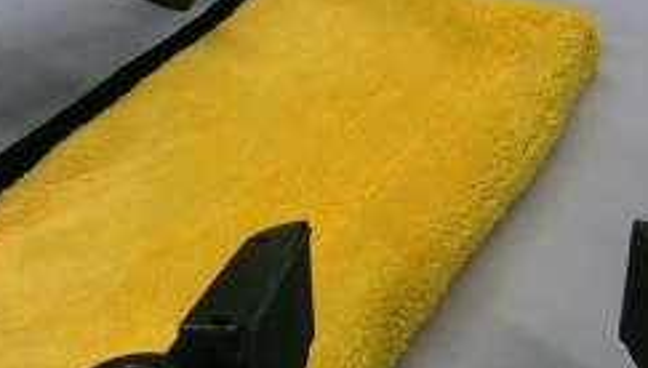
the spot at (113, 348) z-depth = 17.0 cm.
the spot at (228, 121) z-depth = 21.5 cm.
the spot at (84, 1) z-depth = 33.8 cm.
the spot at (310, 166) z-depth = 18.8 cm.
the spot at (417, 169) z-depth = 17.0 cm.
